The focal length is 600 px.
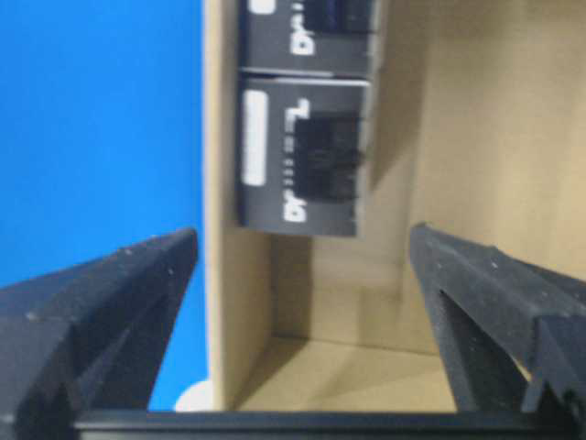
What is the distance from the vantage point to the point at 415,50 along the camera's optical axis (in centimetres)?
24.8

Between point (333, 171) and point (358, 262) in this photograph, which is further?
point (358, 262)

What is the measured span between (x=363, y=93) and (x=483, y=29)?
0.07 m

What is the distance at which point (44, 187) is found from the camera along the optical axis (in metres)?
0.31

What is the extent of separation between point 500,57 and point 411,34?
0.04 metres

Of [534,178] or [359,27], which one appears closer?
[359,27]

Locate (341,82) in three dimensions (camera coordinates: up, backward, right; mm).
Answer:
(53, -215, 19)

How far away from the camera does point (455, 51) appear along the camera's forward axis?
0.24 metres

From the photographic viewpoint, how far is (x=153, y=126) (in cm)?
28.5

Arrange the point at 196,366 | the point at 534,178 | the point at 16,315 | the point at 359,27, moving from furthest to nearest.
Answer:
the point at 196,366 > the point at 534,178 > the point at 359,27 > the point at 16,315

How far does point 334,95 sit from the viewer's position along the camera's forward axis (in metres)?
0.22

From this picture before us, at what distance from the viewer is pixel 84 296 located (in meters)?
0.10

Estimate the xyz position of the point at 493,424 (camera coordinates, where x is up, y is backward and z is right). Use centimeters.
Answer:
(-2.5, -7.7, 2.6)

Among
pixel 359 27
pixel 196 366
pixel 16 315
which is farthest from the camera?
pixel 196 366

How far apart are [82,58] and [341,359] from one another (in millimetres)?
189

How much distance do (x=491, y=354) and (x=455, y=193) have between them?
146 mm

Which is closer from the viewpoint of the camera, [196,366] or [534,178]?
[534,178]

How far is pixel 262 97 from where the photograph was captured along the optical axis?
22.2cm

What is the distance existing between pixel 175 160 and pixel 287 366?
11.3cm

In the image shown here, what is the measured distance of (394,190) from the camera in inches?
10.65

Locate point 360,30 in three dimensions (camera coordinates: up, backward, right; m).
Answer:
(0.070, -0.210, 0.025)

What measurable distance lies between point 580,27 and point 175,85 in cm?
17.2

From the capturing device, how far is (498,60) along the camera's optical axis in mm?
243
